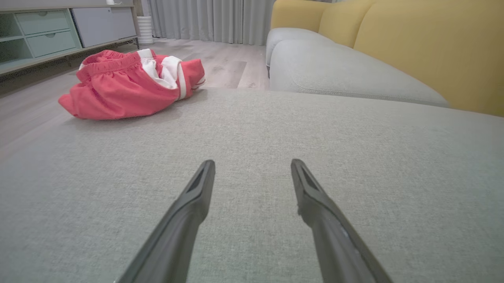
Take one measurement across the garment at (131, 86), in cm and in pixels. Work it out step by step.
Physical span ≈ 9.6 cm
Opposite edges: (130, 52), (132, 117)
Apparent span = √((132 − 130)² + (117 − 52)²) = 65 px
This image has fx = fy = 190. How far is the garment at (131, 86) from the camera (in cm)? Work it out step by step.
Distance from the camera = focal length × physical span / apparent span = 190 × 9.6 / 65 = 28.1 cm
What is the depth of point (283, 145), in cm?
24.7
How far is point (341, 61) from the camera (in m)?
0.770
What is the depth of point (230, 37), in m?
3.343
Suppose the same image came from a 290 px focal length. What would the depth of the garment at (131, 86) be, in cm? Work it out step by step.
Distance from the camera = focal length × physical span / apparent span = 290 × 9.6 / 65 = 42.8 cm
